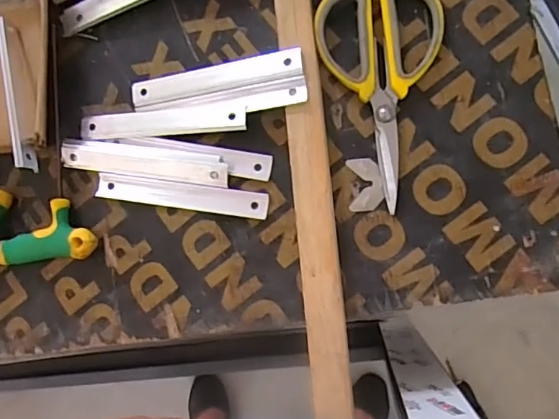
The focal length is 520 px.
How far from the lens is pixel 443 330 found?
3.726 ft

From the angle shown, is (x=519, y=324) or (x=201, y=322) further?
(x=519, y=324)

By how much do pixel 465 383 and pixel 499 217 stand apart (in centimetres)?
86.9

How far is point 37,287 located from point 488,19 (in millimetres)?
400

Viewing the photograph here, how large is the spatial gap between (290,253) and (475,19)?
21.5 centimetres

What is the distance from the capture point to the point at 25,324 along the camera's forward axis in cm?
40.9

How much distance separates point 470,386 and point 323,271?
91.0 centimetres

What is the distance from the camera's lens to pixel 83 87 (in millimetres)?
421

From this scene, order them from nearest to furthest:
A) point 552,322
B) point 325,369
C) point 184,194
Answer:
point 325,369, point 184,194, point 552,322

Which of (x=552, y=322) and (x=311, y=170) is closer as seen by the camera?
(x=311, y=170)

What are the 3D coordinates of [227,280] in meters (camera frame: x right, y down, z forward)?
(-0.039, 0.053, 0.388)

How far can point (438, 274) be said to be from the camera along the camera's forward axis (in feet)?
1.203

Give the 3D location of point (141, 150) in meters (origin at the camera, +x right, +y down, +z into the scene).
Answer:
(-0.108, -0.046, 0.403)

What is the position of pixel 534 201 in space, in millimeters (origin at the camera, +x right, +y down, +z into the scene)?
(175, -5, 363)

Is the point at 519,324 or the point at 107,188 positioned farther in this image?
the point at 519,324

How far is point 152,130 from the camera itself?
405mm

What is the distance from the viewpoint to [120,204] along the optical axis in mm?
407

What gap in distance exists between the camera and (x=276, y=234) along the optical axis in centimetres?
38.6

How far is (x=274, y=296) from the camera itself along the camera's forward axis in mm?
379

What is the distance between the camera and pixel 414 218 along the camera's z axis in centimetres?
37.2

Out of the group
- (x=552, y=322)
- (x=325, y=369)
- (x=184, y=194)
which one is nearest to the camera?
(x=325, y=369)

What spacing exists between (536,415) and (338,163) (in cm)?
101.3

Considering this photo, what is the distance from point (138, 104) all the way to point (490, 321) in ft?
3.233
